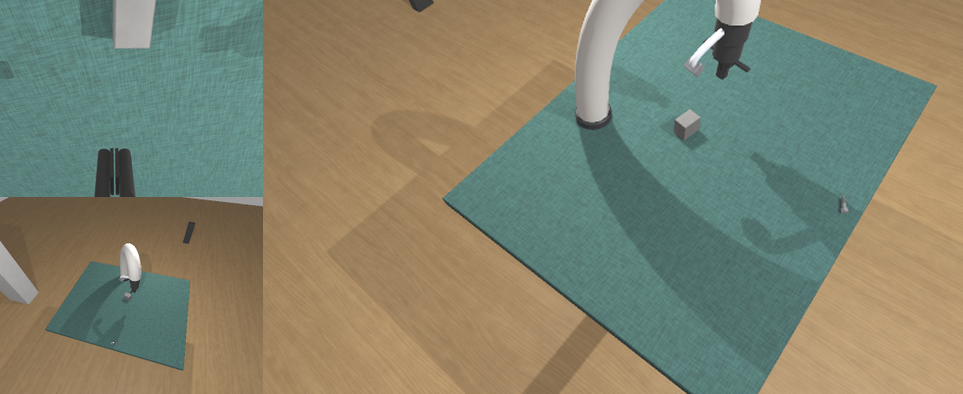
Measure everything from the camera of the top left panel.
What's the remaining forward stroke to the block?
Roughly 10.1 cm.
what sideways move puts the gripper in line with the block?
1.8 cm to the right, roughly.
